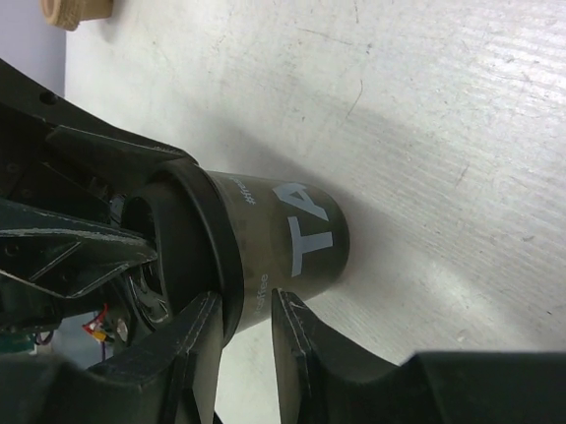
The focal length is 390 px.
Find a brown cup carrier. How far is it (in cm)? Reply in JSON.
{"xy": [70, 19], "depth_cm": 39.2}
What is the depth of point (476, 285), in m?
0.164
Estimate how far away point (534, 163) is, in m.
0.144
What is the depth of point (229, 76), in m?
0.279
